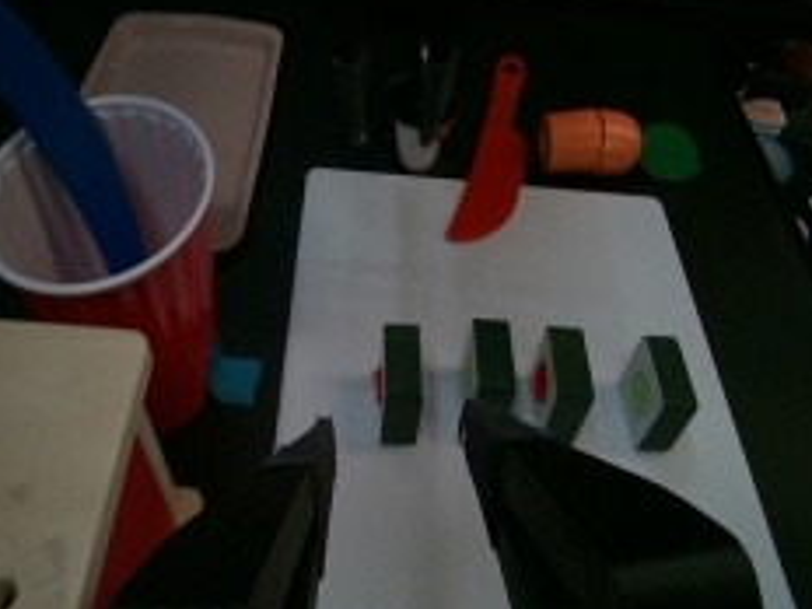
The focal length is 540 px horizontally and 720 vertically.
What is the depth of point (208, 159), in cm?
23.8
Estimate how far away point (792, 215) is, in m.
0.403
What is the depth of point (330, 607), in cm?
25.0
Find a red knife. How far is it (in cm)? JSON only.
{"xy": [488, 197], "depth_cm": 38.6}
